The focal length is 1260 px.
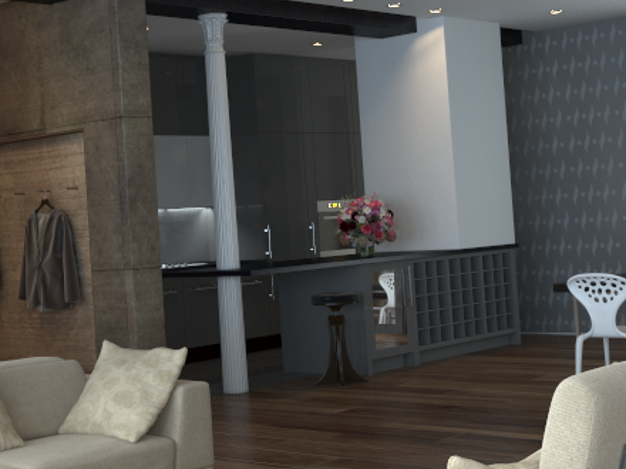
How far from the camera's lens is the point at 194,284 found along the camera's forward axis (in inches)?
467

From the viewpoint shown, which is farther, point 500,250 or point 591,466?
point 500,250

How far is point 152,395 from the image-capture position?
17.9 feet

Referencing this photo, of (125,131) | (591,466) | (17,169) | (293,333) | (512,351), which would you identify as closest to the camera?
(591,466)

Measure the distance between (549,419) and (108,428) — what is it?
322cm

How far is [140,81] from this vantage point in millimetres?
8350

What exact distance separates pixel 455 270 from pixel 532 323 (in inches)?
75.2

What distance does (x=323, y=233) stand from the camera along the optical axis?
13.4 metres

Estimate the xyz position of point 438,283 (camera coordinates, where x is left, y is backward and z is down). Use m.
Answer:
(-1.09, -11.21, 0.42)

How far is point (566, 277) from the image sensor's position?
1262cm

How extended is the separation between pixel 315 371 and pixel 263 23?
9.54 feet

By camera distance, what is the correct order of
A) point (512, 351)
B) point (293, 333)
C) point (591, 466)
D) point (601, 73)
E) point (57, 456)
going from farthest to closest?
point (601, 73) > point (512, 351) > point (293, 333) > point (57, 456) > point (591, 466)

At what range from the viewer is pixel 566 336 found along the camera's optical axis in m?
12.5

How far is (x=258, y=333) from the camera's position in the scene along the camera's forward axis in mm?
12520

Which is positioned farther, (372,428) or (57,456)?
(372,428)

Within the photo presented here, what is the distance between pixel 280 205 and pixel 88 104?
4.63m

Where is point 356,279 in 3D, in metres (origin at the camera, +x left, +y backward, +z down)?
(-0.34, -10.25, 0.36)

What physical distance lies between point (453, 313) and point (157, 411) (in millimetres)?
6237

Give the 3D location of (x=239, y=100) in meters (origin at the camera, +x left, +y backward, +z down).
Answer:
(0.75, -12.78, -1.37)

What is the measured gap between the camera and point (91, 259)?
848cm

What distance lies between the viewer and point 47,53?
8690 millimetres

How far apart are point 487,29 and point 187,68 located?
9.70 feet

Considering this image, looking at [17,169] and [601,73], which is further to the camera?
[601,73]
